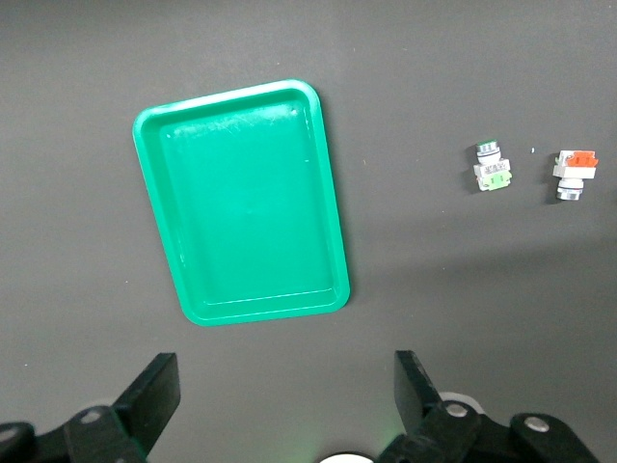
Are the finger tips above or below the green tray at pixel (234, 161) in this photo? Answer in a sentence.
The finger tips appear below the green tray at pixel (234, 161) in the photo.
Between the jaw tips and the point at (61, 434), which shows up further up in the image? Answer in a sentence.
In the image, the jaw tips appear further up.
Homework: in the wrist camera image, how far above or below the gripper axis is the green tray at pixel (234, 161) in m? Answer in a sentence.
Measured in the wrist cam image, the green tray's vertical distance from the end effector's aim line is 0.136 m up.
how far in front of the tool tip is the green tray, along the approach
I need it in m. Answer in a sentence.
The fingertips would draw even with the green tray after a forward move of 0.388 m.
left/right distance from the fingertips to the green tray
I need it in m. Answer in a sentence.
With respect to the gripper tips, the lateral displacement of the green tray is 0.101 m to the left.
